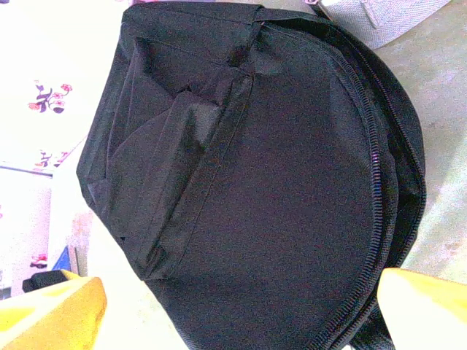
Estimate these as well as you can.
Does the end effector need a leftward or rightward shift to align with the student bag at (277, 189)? right
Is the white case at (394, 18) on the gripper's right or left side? right
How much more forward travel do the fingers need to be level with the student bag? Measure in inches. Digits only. 4.9
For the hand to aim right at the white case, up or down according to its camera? up
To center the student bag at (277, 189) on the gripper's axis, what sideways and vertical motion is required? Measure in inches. right 1.2; down 1.2
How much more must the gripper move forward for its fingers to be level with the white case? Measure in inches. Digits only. 6.7
